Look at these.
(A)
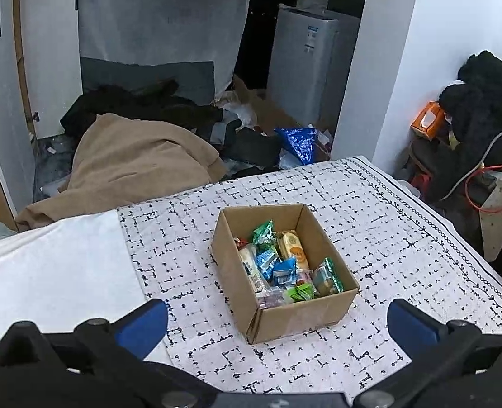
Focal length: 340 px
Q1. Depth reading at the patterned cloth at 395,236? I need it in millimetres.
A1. 676 millimetres

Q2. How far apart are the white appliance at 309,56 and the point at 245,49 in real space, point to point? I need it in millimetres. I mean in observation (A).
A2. 726 millimetres

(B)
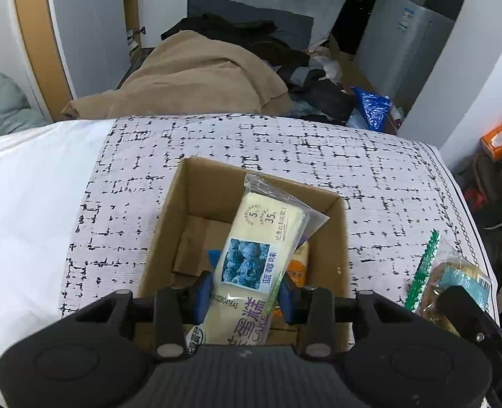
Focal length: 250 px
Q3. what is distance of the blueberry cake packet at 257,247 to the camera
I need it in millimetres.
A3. 133 millimetres

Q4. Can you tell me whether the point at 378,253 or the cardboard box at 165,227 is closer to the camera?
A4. The cardboard box at 165,227

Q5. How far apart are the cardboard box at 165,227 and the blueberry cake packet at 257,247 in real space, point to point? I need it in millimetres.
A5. 95 millimetres

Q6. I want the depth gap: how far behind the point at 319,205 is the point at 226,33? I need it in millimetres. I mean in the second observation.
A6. 915 millimetres

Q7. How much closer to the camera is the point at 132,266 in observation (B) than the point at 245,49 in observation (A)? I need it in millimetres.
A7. 1874 millimetres

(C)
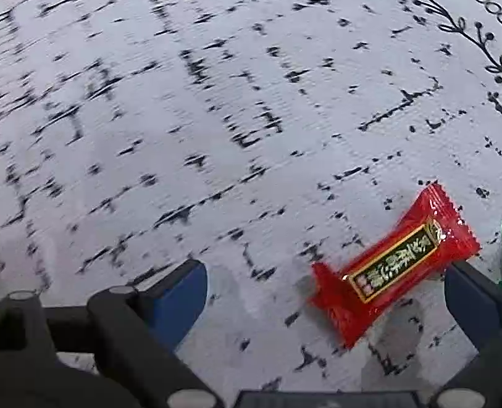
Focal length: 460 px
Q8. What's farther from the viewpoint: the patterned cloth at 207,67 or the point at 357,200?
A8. The patterned cloth at 207,67

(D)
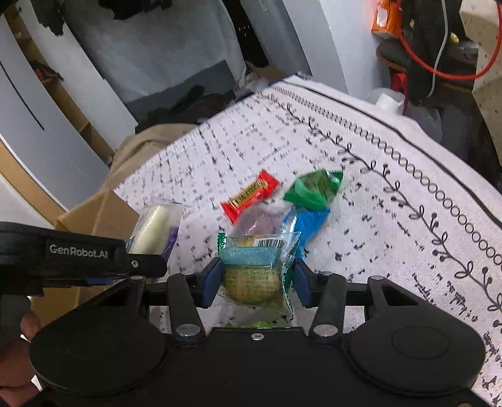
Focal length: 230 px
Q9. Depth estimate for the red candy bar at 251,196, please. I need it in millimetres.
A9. 258 millimetres

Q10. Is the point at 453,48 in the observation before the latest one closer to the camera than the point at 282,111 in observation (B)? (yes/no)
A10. Yes

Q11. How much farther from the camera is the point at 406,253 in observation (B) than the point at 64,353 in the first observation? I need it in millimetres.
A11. 230 millimetres

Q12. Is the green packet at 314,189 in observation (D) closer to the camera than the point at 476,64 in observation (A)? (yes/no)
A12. Yes

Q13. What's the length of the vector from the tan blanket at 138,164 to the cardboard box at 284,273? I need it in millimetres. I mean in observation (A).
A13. 554 millimetres

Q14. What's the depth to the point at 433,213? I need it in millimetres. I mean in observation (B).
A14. 356 millimetres

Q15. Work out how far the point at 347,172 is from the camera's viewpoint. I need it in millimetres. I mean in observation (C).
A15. 200 millimetres

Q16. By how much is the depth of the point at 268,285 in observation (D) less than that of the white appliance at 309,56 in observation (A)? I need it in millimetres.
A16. 1437 millimetres

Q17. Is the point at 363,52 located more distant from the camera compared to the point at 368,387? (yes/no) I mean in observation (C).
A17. Yes

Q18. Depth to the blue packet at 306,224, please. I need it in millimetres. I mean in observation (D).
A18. 201 millimetres

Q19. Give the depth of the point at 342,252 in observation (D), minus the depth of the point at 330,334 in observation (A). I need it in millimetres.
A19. -297 millimetres

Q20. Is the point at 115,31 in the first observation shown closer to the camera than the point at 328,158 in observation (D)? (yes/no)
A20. No

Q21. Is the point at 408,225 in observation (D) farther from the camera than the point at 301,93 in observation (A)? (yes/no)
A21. No

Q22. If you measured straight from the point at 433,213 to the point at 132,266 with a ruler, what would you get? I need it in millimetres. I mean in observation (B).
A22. 464 millimetres

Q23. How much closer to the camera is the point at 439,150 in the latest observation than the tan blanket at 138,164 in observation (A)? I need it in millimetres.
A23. 684 millimetres

